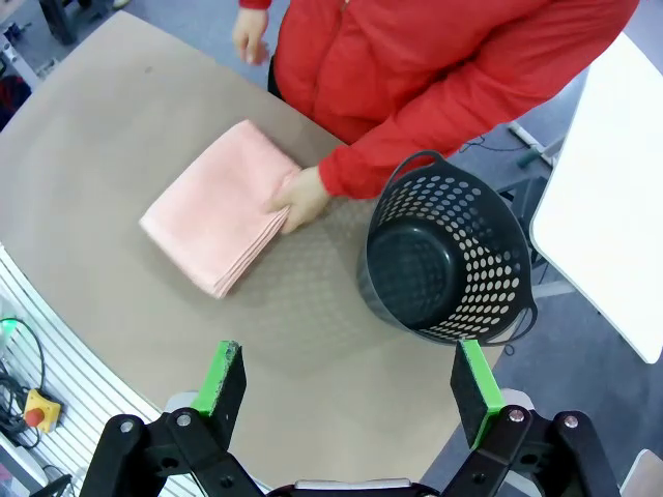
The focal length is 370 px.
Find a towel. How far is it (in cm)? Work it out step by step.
Pixel: (218, 204)
Edge pixels: (175, 264), (281, 151)
Size in pixels = sqrt((281 - 175)**2 + (264 - 151)**2) = 155 px
Real size ~ 26.2 cm
Depth = focal length * real size / size in pixels = 370 * 26.2 / 155 = 62.5 cm
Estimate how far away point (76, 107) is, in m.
0.65
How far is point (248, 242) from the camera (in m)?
0.59
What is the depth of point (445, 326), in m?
0.60
